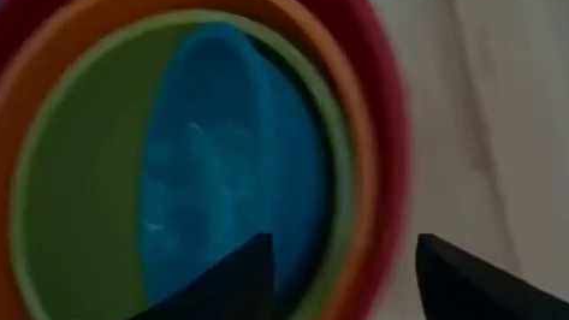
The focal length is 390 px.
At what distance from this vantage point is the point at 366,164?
14.0cm

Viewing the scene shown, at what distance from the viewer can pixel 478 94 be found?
235mm

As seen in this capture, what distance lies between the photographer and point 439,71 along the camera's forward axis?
247 millimetres

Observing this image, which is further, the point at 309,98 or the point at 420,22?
the point at 420,22

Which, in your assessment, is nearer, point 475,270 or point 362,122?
point 475,270

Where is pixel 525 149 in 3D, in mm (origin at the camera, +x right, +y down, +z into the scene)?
(140, -6, 219)

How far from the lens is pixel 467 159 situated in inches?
9.04

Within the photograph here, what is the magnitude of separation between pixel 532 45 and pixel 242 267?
0.235 metres

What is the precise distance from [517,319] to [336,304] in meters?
0.084

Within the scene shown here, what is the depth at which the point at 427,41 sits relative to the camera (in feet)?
0.832

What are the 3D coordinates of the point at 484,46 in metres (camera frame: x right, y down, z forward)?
(0.124, -0.071, 0.240)

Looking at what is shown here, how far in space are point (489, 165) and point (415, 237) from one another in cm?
6.1

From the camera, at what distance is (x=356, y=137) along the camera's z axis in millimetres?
144

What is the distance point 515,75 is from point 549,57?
0.021 m

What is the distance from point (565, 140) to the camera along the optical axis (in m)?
0.212

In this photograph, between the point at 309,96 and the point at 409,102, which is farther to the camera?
the point at 409,102

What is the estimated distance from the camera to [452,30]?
249 millimetres

